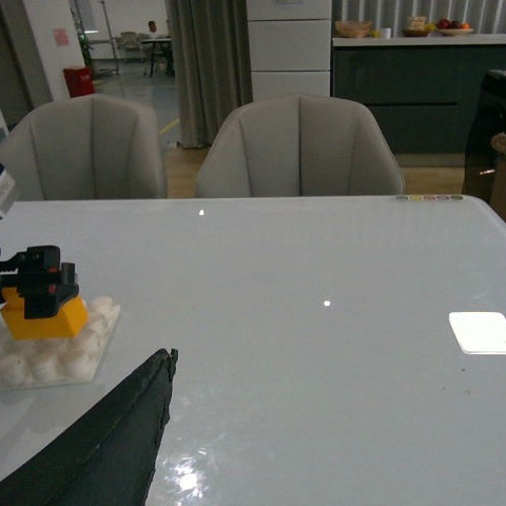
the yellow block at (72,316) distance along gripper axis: 25.1 centimetres
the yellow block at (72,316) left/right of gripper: Left
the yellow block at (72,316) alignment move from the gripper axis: 22.7 centimetres left and 18.7 centimetres down
